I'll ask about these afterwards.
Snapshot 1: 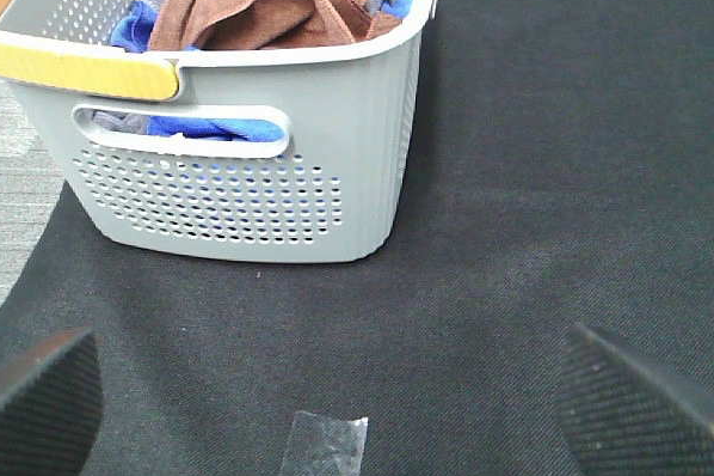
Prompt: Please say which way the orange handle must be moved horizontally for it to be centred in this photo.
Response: right

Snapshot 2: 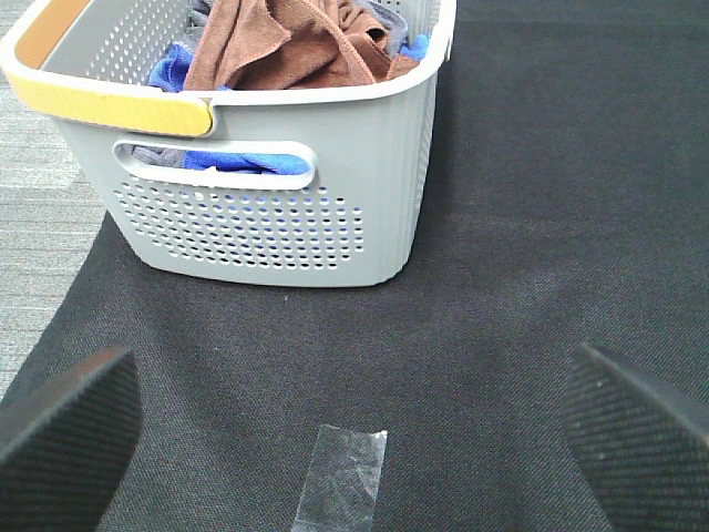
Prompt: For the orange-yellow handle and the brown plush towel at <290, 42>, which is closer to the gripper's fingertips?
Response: orange-yellow handle

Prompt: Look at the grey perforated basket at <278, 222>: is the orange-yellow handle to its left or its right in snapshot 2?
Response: left

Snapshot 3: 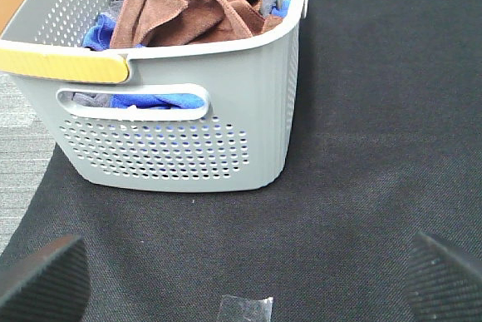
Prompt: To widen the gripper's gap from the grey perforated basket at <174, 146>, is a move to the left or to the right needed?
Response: right

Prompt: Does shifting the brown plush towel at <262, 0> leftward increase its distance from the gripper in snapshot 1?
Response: Yes

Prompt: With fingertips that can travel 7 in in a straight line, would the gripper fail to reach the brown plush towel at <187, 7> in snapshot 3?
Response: Yes

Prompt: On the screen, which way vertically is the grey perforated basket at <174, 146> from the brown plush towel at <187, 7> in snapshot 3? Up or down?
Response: down

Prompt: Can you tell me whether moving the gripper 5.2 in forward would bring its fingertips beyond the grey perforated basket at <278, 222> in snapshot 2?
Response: No

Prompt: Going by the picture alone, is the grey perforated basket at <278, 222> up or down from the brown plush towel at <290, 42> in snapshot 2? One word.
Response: down

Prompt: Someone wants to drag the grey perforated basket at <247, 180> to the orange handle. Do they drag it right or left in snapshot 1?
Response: left

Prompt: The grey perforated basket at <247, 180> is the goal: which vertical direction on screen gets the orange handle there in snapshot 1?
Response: down

